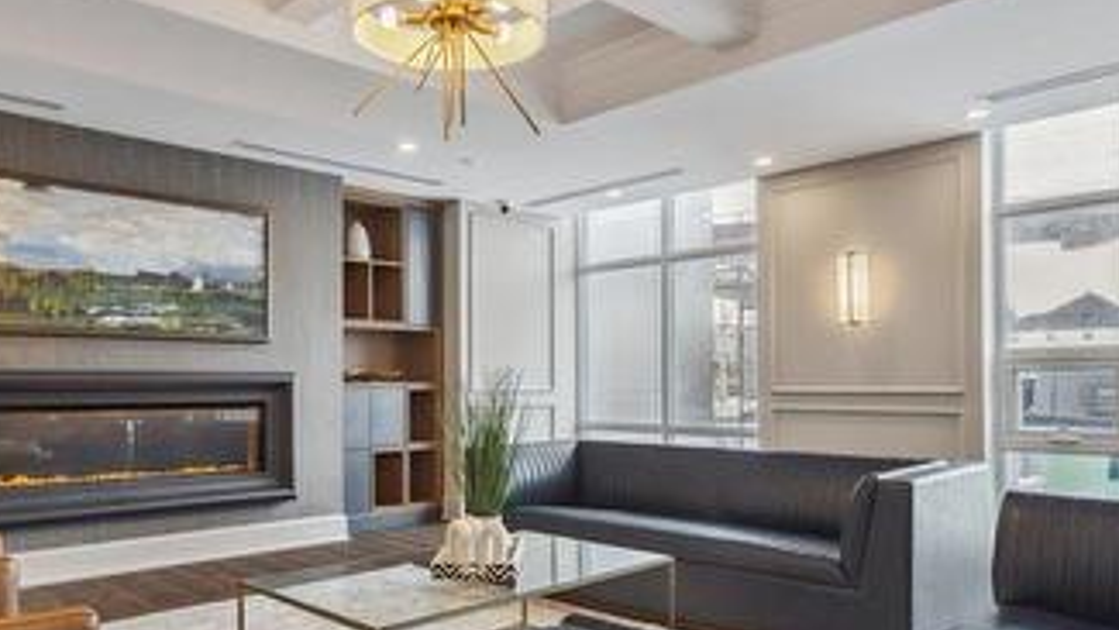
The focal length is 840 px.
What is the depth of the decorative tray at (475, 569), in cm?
281.4
